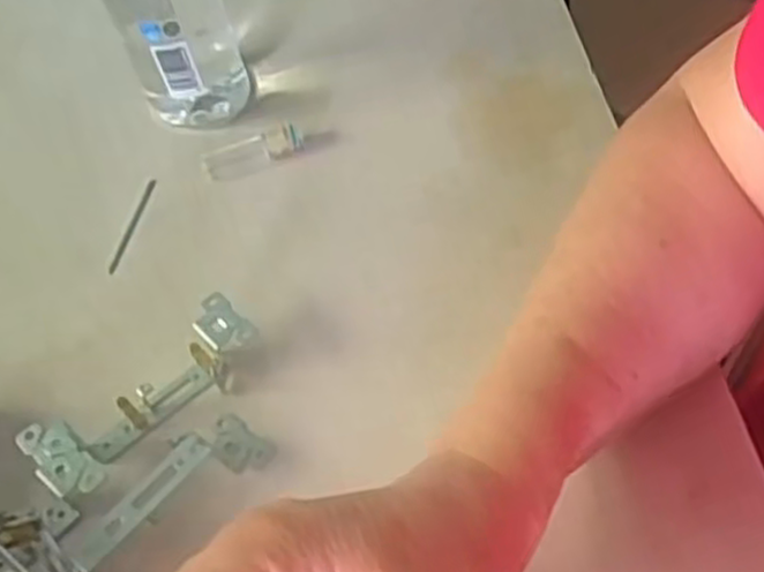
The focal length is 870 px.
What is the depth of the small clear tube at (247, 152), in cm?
46.3
